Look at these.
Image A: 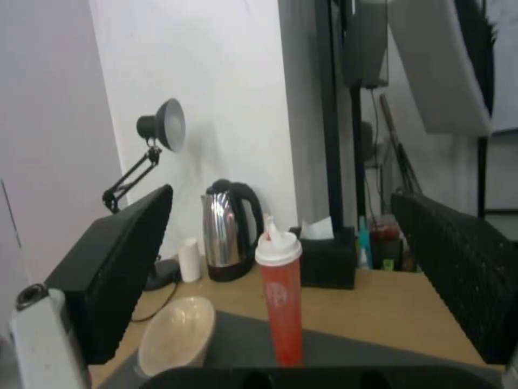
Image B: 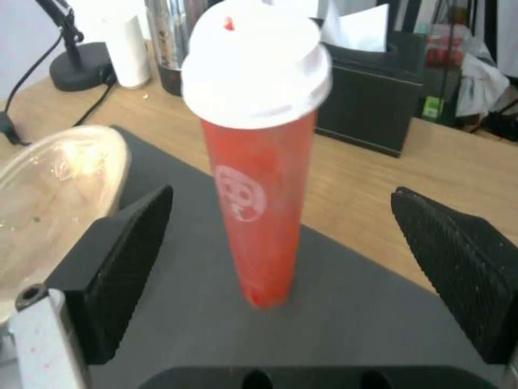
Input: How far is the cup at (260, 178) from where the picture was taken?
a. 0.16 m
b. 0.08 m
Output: a
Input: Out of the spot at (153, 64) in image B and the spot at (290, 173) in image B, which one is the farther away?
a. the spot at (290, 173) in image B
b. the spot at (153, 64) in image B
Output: b
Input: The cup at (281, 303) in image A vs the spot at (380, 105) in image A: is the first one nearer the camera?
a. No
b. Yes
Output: b
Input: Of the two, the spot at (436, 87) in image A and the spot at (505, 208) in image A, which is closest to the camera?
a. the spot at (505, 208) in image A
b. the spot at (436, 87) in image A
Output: b
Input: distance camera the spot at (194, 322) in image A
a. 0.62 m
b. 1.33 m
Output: a
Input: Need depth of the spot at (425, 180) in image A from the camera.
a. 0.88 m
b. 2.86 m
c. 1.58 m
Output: b
